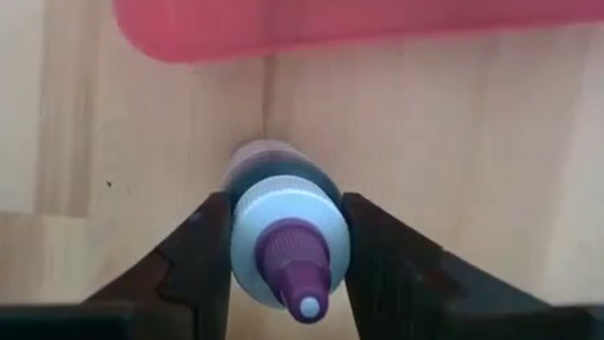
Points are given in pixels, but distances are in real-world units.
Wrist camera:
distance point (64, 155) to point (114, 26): 2.6 in
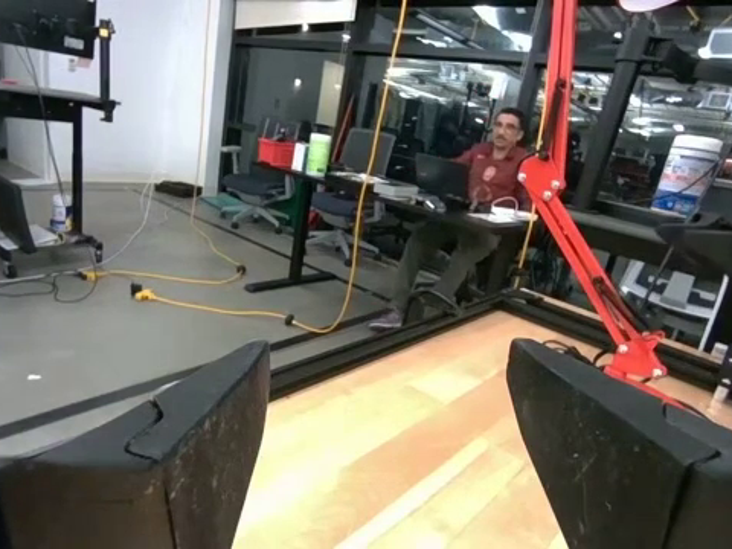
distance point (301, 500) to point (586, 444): 11.7 in
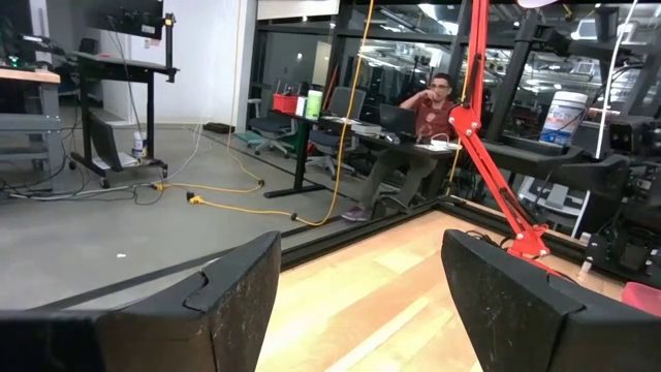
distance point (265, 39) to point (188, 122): 60.4 in
